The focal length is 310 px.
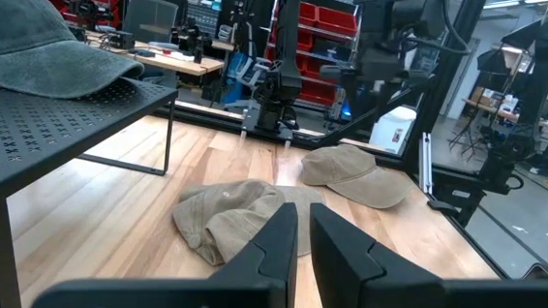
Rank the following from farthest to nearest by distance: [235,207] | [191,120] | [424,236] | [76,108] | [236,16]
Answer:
[236,16] → [191,120] → [424,236] → [235,207] → [76,108]

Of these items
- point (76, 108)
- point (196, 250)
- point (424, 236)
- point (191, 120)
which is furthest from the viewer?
point (191, 120)

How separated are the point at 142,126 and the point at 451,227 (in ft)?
2.068

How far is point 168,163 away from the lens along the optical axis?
53.4 cm

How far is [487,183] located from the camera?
2.647 ft

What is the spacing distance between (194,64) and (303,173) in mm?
1672

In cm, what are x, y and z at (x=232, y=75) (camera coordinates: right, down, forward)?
(-48.9, -93.6, 376.8)

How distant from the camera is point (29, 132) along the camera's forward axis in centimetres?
22.3

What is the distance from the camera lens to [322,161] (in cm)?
59.1

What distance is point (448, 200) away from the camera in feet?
2.595

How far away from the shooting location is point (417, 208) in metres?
0.591

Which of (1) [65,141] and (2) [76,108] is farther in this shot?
(2) [76,108]

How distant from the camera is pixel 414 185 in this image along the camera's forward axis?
2.324 feet

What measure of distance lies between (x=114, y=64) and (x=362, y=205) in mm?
432

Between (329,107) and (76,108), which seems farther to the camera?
(329,107)

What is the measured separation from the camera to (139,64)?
1.195 ft

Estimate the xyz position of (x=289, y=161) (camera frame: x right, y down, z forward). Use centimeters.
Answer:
(3.2, 1.6, 67.2)

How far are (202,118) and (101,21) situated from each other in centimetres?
253.4

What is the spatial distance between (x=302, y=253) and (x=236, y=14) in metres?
4.603

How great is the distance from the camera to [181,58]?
2139 millimetres

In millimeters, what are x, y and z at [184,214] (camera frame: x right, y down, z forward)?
(-109, 74, 379)

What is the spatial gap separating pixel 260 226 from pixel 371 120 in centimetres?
47.9

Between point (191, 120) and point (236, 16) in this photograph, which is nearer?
point (191, 120)
